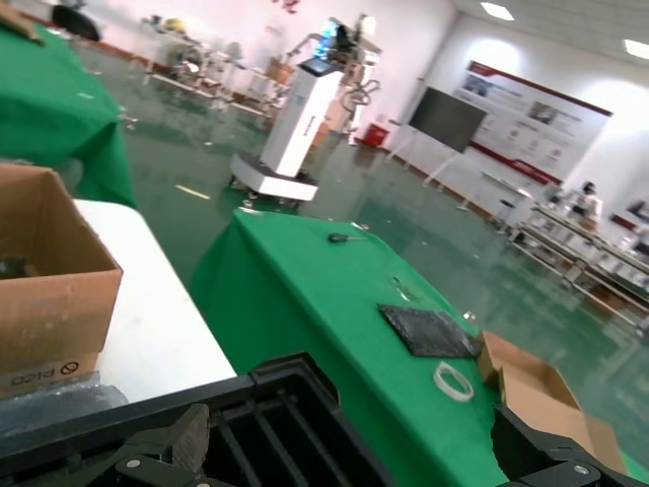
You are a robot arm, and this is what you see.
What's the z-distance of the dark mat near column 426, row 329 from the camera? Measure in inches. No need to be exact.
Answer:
41 in
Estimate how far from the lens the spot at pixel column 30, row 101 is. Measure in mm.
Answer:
1160 mm
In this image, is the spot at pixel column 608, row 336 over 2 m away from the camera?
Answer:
yes
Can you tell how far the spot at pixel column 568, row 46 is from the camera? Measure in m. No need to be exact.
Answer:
6.86 m
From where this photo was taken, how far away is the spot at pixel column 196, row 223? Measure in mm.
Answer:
2553 mm
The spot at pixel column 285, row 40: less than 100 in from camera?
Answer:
no
